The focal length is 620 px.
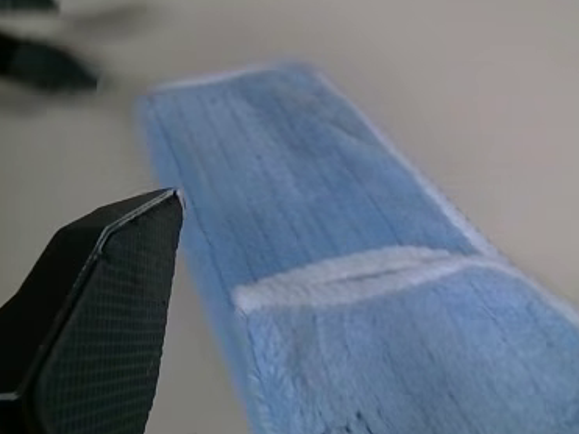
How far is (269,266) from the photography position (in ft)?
0.824

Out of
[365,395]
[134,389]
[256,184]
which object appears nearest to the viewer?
[134,389]

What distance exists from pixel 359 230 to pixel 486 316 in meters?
0.063

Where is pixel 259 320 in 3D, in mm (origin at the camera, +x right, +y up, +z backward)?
(-10, -38, -235)

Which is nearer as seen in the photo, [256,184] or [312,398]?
[312,398]

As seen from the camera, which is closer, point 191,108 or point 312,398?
point 312,398

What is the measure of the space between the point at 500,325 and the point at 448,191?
0.253 ft

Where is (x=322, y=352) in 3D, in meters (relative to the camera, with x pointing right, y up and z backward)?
(0.012, -0.047, -0.222)

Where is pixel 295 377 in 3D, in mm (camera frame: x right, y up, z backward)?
(3, -55, -217)

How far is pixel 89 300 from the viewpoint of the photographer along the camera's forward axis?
6.9 centimetres

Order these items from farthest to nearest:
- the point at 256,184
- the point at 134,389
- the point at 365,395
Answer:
the point at 256,184, the point at 365,395, the point at 134,389

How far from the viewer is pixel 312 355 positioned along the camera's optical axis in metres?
0.221

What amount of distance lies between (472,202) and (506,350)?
8.0 cm

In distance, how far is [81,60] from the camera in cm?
37.4

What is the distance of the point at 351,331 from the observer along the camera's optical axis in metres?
0.225

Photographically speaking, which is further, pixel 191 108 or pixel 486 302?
pixel 191 108

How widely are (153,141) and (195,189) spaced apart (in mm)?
47

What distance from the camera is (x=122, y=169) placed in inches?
11.97

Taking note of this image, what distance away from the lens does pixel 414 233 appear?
0.256m

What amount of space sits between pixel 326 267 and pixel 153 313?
0.161m

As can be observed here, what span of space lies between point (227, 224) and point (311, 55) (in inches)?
5.71

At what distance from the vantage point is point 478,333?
21.8 centimetres

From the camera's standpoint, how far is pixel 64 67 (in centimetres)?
34.3
